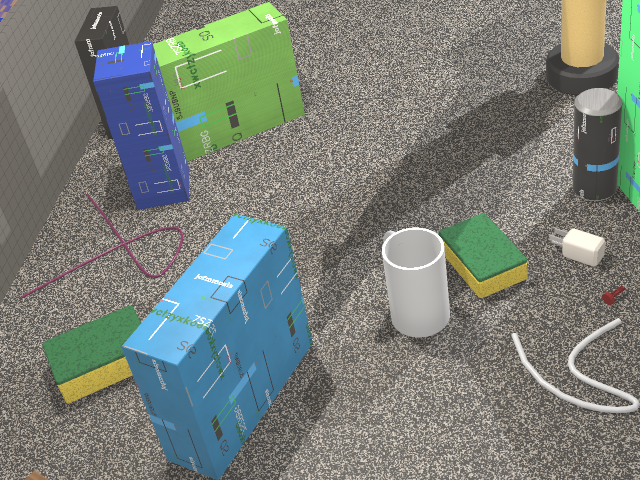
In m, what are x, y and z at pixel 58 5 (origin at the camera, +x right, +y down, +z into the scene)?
(-0.430, -0.386, 1.667)

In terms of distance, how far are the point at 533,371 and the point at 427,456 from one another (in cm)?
14.7

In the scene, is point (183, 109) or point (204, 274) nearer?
point (204, 274)

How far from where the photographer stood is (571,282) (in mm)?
1137

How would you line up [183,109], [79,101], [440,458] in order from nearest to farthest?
[440,458] < [183,109] < [79,101]

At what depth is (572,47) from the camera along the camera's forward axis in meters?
1.374

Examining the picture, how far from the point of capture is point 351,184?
52.19 inches

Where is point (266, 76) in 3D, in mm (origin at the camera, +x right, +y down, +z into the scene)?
(-74, -225, 1394)

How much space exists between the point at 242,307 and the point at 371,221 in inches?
13.30

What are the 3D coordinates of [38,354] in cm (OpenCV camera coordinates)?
(-32.6, 13.3, 117.5)

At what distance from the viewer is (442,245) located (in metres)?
1.062

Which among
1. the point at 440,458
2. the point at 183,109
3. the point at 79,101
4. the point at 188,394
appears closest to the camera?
the point at 188,394

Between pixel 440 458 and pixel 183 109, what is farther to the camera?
pixel 183 109

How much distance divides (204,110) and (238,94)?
0.171 feet

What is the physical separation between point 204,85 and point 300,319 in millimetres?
423

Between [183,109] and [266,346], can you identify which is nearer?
[266,346]

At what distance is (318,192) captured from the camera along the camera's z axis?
1.323 meters

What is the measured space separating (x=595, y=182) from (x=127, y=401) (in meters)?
0.600

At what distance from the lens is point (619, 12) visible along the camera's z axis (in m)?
1.543

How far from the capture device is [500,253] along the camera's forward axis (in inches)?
44.95

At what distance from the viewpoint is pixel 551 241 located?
117.8 cm

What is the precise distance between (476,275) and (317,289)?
18.9 cm

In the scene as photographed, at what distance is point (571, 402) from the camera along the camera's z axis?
1010mm
